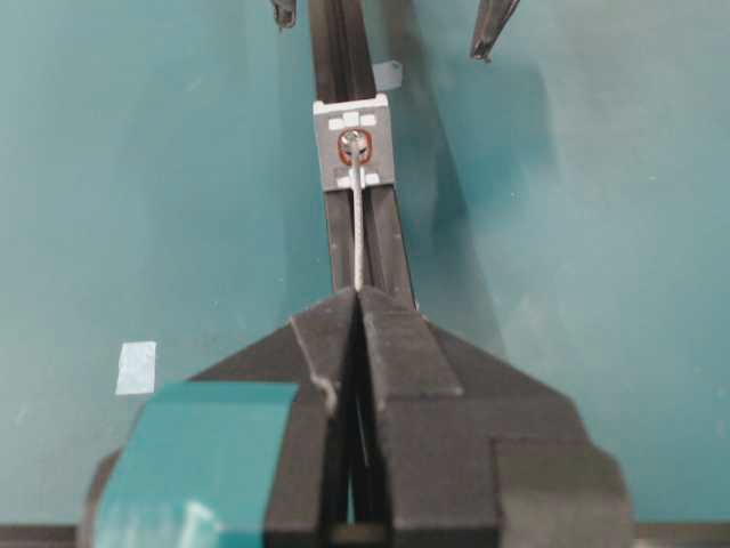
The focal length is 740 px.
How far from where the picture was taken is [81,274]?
0.238 meters

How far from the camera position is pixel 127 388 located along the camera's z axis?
0.210 metres

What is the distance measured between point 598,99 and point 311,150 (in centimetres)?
11.4

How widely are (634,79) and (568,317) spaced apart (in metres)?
0.128

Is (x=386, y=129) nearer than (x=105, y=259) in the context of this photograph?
Yes

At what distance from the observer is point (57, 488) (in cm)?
19.1

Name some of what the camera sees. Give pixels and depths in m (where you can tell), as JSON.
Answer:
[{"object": "white block", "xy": [356, 142], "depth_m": 0.192}, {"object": "wire", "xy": [356, 234]}]

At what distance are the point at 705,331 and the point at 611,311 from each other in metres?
0.027

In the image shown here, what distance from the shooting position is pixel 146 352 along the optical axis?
21.8 centimetres

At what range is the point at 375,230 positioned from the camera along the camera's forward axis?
0.195 m

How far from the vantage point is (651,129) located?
0.276 metres

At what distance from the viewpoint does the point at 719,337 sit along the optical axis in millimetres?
214

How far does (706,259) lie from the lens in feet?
0.767

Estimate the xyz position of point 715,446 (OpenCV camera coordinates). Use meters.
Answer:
(0.092, 0.042, 0.192)

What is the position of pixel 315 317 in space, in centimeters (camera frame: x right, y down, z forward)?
(-0.8, 0.6, 12.4)

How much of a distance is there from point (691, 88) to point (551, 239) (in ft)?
0.344

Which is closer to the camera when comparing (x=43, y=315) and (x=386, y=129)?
(x=386, y=129)

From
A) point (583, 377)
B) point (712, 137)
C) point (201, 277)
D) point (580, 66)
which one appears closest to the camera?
point (583, 377)
